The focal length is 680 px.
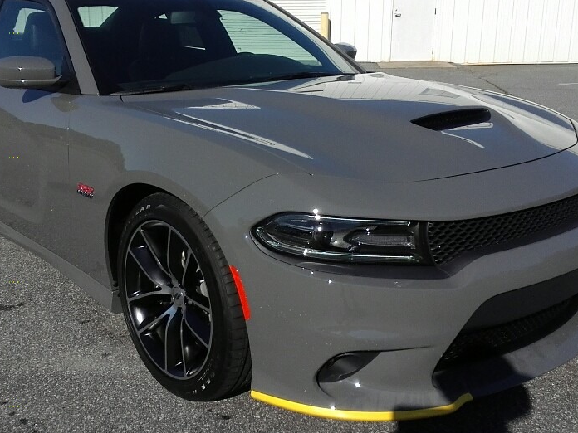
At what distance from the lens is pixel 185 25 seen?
128 inches

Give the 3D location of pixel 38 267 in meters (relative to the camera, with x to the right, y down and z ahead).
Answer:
(-1.36, 0.28, 3.69)

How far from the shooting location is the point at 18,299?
10.8 ft

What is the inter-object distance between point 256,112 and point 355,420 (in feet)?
3.71

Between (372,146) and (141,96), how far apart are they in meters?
1.06

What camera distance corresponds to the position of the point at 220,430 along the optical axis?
7.52 feet

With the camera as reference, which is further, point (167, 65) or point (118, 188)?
point (167, 65)

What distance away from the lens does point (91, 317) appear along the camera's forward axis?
3112 mm

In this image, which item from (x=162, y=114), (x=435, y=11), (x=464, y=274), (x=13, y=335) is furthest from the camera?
(x=435, y=11)

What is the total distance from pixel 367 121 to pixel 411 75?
1119 centimetres

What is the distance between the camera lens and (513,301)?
2.05 meters

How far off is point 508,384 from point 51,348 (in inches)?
70.6

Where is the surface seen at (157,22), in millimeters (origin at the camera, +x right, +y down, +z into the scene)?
(-620, -914, 3172)

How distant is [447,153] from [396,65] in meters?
14.6

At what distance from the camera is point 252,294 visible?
204cm

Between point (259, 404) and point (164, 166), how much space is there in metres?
0.90

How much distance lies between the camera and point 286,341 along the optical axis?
6.60 ft

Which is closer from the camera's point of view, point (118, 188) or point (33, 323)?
point (118, 188)

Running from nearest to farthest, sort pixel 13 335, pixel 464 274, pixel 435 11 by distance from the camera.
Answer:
pixel 464 274 < pixel 13 335 < pixel 435 11

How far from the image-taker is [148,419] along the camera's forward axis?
2.35 meters

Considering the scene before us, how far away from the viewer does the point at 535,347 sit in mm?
2268

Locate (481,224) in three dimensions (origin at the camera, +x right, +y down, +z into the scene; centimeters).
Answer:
(57, 2, 204)

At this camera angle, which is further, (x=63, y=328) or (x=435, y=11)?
(x=435, y=11)
